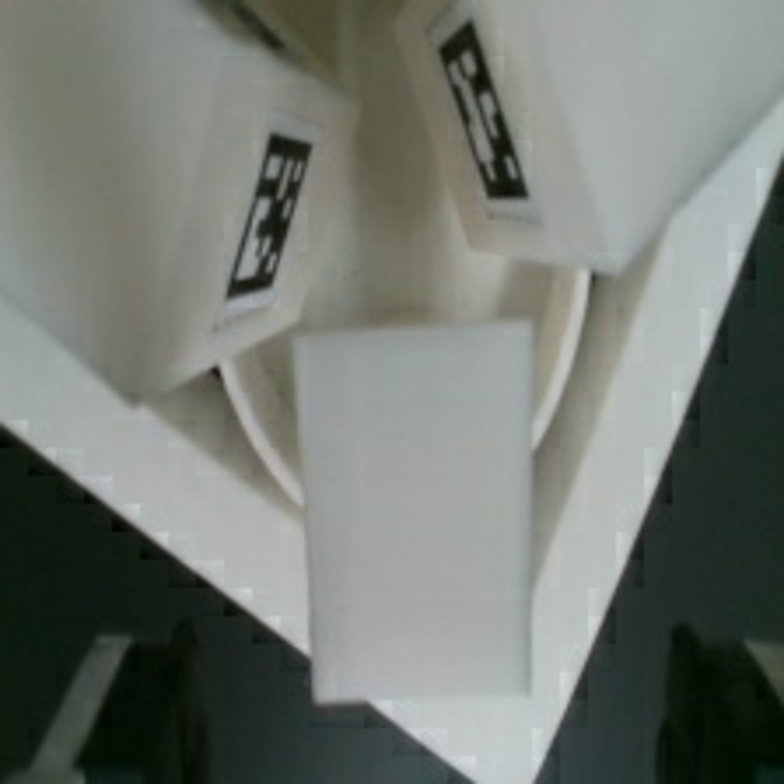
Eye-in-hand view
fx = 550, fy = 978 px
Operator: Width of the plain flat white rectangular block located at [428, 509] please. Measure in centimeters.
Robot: 3.4 centimeters
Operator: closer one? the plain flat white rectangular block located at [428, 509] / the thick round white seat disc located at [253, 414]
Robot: The plain flat white rectangular block
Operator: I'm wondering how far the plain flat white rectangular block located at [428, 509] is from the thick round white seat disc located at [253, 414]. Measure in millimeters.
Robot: 74 millimeters
